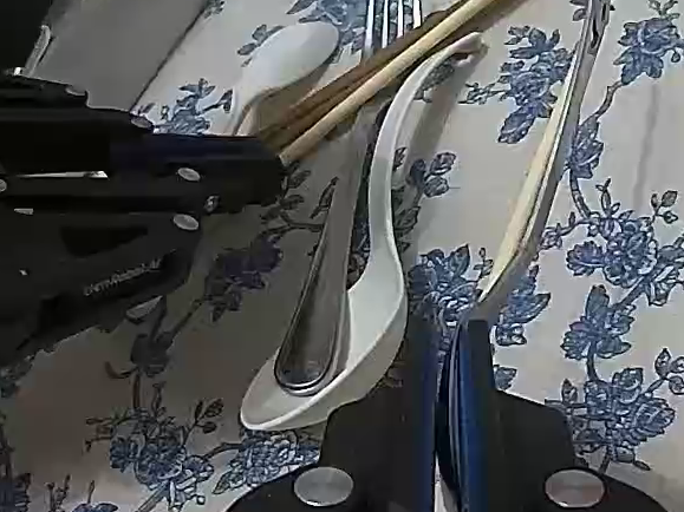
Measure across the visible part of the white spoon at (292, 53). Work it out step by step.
True size ≈ 5.4 cm
Opposite edges: (231, 103), (329, 24)
Apparent size = √((329 - 231)² + (103 - 24)²) = 126 px
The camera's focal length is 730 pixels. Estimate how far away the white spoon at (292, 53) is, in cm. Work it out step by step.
Distance from the camera = focal length · true size / apparent size = 730 · 5.4 / 126 = 31.3 cm
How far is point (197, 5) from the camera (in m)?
0.35
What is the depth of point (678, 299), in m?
0.20
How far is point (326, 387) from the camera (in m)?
0.21
